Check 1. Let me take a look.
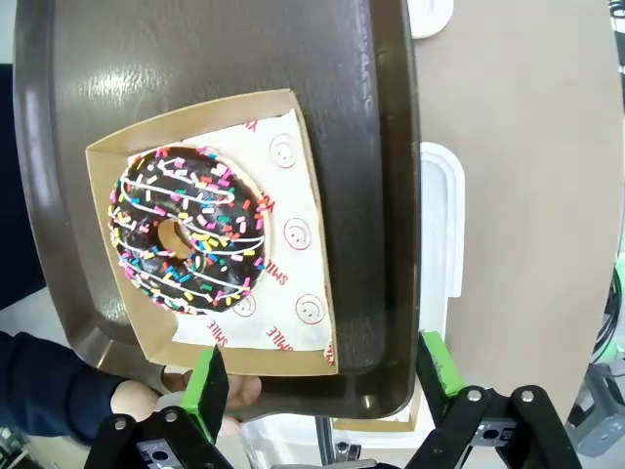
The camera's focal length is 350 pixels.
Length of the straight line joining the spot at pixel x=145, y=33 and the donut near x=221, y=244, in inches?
approx. 5.6 inches
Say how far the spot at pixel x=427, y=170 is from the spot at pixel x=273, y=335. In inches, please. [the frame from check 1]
approx. 10.2 inches
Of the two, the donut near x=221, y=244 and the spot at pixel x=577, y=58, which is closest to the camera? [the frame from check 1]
the donut near x=221, y=244
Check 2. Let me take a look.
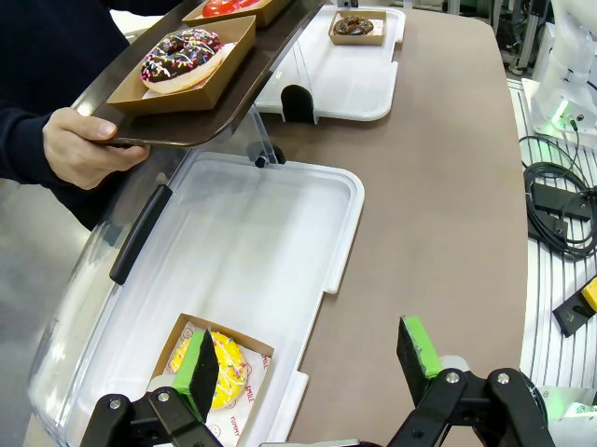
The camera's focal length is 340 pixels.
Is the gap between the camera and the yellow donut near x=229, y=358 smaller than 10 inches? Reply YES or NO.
NO
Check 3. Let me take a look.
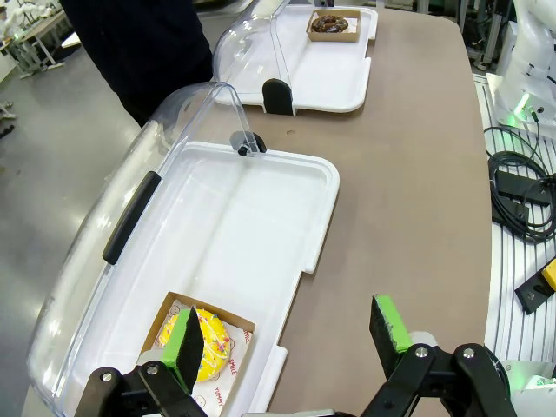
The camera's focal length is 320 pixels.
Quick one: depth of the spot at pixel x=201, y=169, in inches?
approx. 20.8 inches
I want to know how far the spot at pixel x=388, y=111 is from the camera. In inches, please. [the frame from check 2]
approx. 20.7 inches
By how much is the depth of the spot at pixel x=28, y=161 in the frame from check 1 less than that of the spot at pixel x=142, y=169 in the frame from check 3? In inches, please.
3.1 inches
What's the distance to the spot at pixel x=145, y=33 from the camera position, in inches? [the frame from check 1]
approx. 6.9 inches
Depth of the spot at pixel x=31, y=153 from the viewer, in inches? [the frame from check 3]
approx. 91.3 inches
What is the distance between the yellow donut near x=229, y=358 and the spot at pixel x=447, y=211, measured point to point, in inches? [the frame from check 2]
approx. 13.5 inches
